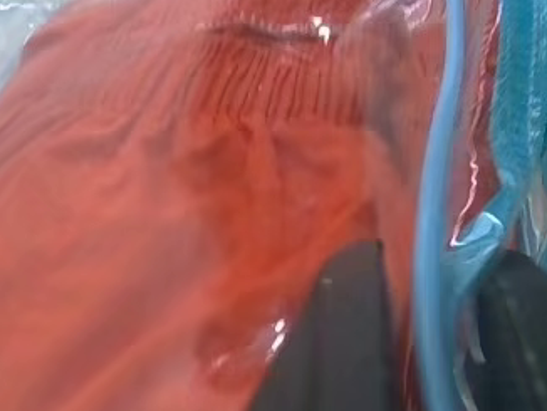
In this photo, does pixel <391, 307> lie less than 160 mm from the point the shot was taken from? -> yep
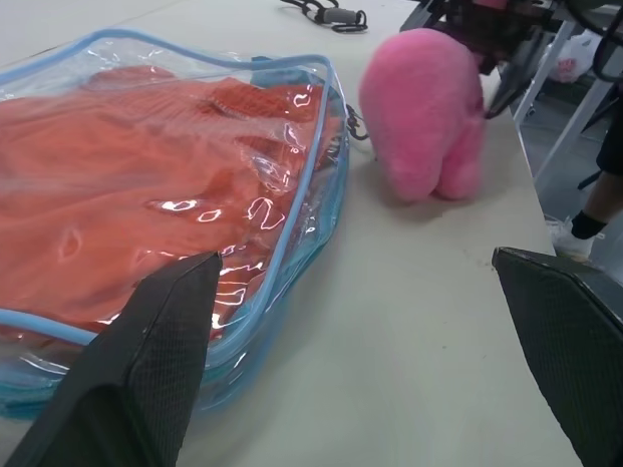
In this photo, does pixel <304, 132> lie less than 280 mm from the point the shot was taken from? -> yep
